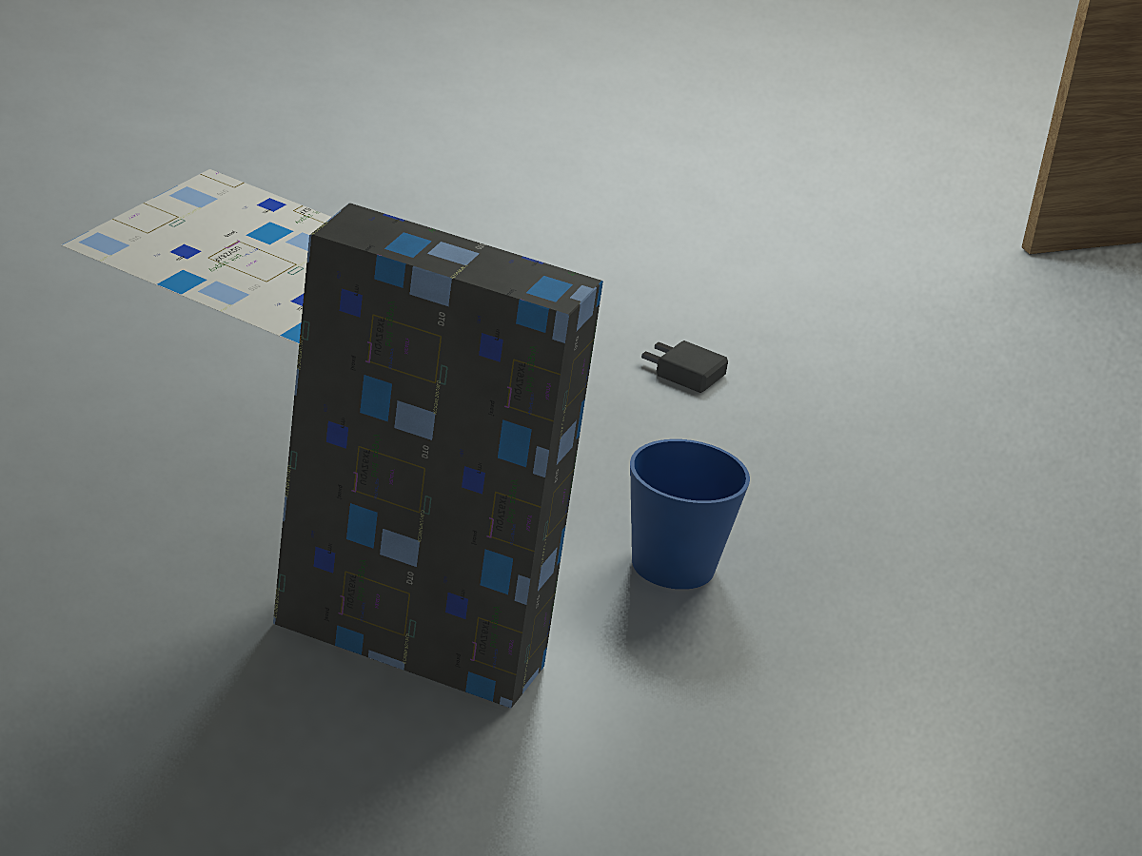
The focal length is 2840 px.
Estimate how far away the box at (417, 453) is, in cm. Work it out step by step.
Actual size: about 19.0 cm
Edge pixels: (290, 434), (571, 477)
Apparent size = sqrt((571 - 290)^2 + (477 - 434)^2) = 284 px
Depth = focal length * actual size / apparent size = 2840 * 19.0 / 284 = 190.0 cm
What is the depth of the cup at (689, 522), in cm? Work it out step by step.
Actual size: about 11.0 cm
Edge pixels: (689, 440), (689, 588)
Apparent size = 588 - 440 = 148 px
Depth = focal length * actual size / apparent size = 2840 * 11.0 / 148 = 211.1 cm
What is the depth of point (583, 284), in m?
1.806
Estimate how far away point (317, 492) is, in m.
1.904
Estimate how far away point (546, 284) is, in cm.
179.9
